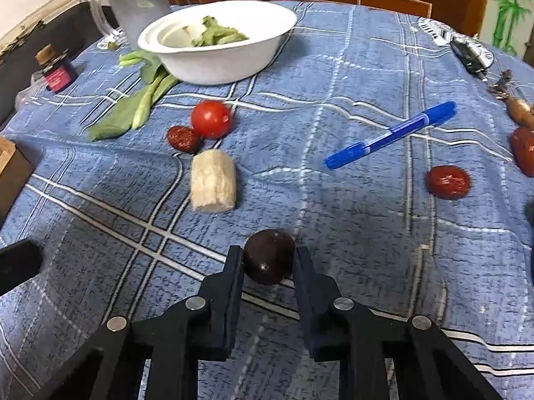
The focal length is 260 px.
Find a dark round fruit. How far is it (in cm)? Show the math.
Pixel: (269, 261)
Endpoints: (269, 228), (269, 285)
Size in pixels = 285 - 228 = 57 px
Actual size ~ 2.7 cm
Depth = focal length * actual size / size in pixels = 260 * 2.7 / 57 = 12.3 cm
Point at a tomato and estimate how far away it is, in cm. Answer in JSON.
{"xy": [211, 119], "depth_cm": 17.5}
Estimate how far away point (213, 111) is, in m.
0.175
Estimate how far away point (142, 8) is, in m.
0.257
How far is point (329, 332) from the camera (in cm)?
6.7
